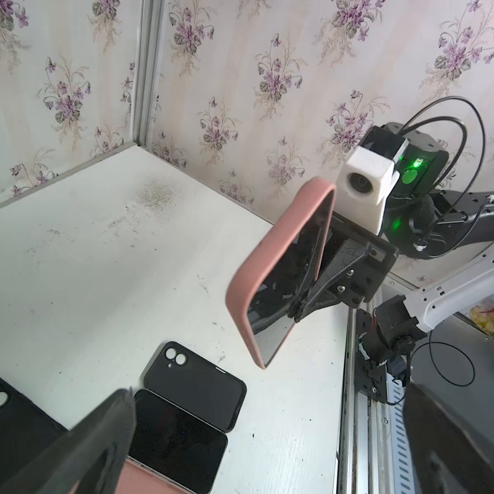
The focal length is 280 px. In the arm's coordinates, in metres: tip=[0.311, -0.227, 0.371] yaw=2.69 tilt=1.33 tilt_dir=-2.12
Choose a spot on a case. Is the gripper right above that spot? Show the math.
Case: at (267, 264)
Where the gripper would land: below the image
Offset right in the image ≈ -0.008 m
Offset up in the image ≈ 0.038 m
Image right, in the arm's axes = (cos(yaw), sin(yaw)) = (cos(2.69), sin(2.69)) = (-0.900, 0.436)
Image up, in the arm's axes = (-sin(yaw), cos(yaw)) = (-0.436, -0.900)
Move = offset right × image right + offset up × image up = -0.008 × (-0.900, 0.436) + 0.038 × (-0.436, -0.900) = (-0.009, -0.038) m
New position = tip + move = (0.311, -0.227) + (-0.009, -0.038) = (0.302, -0.265) m
Distance to move = √((-0.009)² + (-0.038)²) = 0.039 m
Lined up (within 0.02 m)? 0.039 ≥ 0.02, so no
